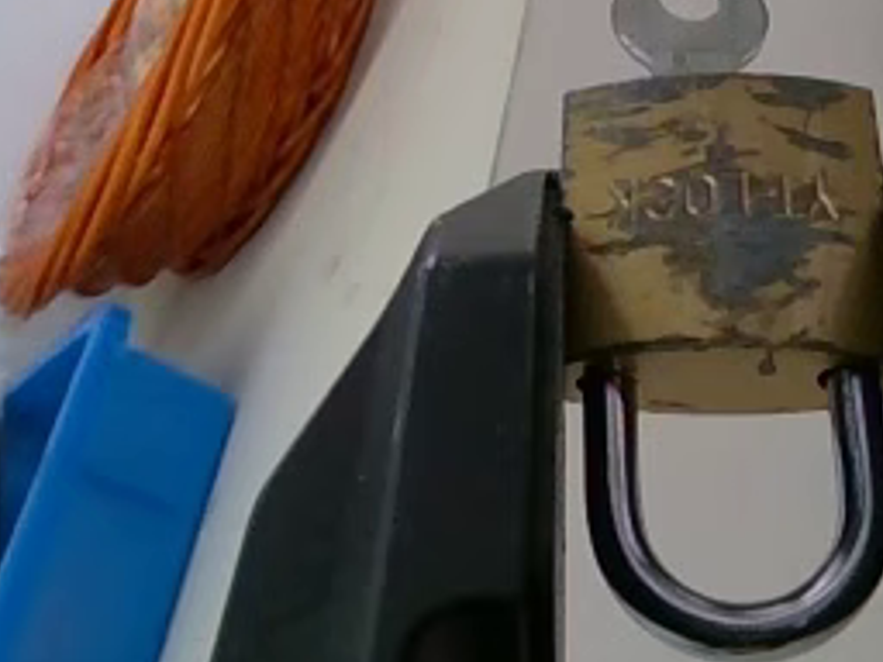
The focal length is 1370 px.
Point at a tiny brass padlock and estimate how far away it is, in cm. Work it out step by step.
Position in the image: (726, 194)
Edges: (567, 190), (881, 177)
Size in the image = sqrt((881 - 567)^2 + (190 - 177)^2) = 314 px
Actual size ≈ 2.1 cm
Depth = focal length * actual size / size in the image = 1370 * 2.1 / 314 = 9.2 cm
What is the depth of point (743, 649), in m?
0.08
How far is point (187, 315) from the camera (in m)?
0.59
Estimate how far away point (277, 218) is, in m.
0.54
